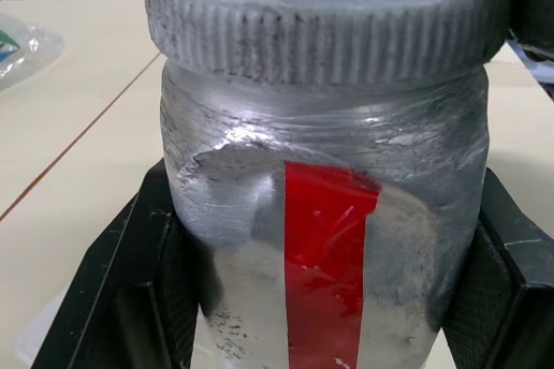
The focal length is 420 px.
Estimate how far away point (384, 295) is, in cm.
6.2
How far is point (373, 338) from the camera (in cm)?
6.7
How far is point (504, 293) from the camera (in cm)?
5.8
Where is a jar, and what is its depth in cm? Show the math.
Location: (321, 220)
Opposite edges: (165, 156), (485, 156)
Span in pixels = 485 - 165 = 320 px
True span ~ 4.7 cm
Depth = focal length * true span / span in pixels = 420 * 4.7 / 320 = 6.2 cm
